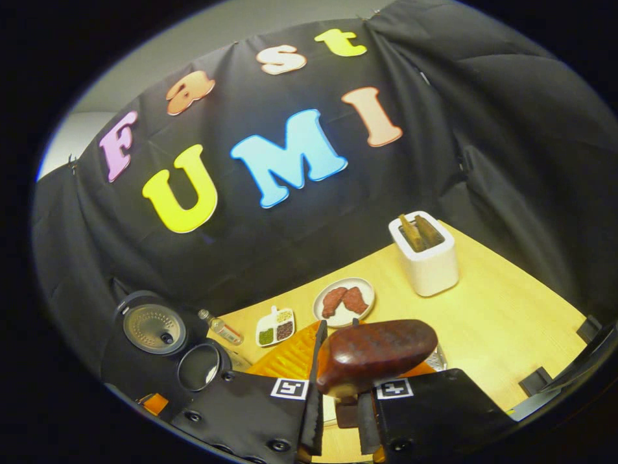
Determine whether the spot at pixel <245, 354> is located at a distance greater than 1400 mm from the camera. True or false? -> False.
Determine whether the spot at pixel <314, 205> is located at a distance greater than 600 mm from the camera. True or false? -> True.
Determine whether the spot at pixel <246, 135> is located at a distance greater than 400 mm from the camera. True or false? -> True.
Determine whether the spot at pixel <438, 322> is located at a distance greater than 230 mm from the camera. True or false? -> True.
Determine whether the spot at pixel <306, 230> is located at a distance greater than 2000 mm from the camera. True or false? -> False.
